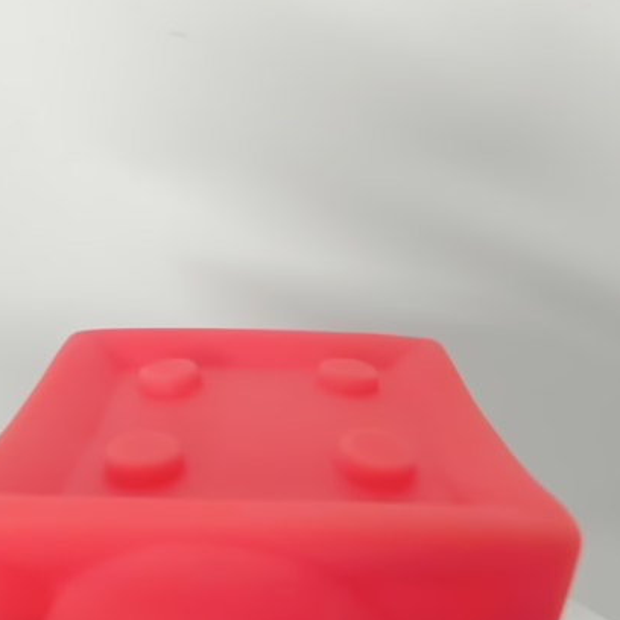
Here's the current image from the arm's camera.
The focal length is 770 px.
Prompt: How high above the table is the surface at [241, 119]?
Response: 0.0 cm

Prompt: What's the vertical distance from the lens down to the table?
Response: 18.0 cm

